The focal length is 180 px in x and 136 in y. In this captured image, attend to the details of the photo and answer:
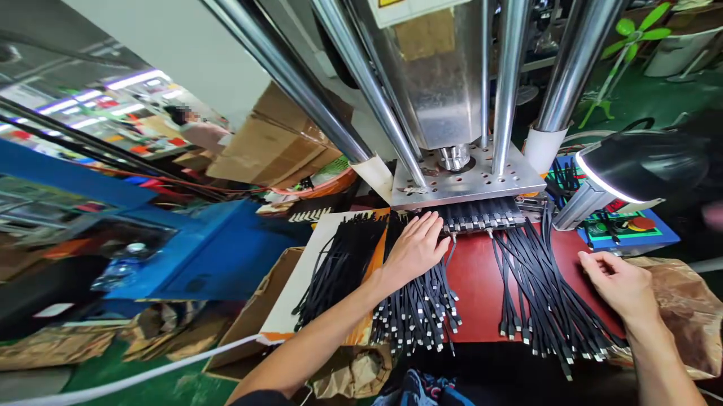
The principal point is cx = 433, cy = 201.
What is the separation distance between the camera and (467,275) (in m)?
0.377

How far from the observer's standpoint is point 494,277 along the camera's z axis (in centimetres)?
36.0

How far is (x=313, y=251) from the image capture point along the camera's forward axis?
484 millimetres

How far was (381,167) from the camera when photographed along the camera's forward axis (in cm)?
39.6

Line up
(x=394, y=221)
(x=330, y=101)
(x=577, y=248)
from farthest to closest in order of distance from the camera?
(x=394, y=221), (x=577, y=248), (x=330, y=101)

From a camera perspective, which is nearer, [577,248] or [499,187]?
[499,187]

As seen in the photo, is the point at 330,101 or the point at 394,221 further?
the point at 394,221

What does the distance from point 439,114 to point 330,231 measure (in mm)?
516

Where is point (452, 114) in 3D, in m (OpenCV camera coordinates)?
(0.027, -0.161, 0.245)

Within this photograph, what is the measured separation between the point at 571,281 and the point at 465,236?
0.227 meters

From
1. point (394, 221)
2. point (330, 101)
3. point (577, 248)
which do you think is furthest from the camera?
point (394, 221)

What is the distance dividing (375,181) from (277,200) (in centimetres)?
60.2

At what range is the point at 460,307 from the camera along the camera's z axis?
331mm

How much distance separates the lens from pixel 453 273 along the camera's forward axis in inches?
15.15

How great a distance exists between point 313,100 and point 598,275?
1.946ft

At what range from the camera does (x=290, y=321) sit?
376 mm

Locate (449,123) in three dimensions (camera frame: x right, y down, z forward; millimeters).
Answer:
(24, -151, 256)

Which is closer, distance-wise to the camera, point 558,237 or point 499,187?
point 499,187

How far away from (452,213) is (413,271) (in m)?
0.173

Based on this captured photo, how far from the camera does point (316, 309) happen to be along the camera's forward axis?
33.5 cm

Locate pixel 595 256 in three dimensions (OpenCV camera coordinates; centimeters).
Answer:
(28.0, 12.3, 30.3)

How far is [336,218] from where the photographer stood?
1.925 feet

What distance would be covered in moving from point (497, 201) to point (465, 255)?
0.180m
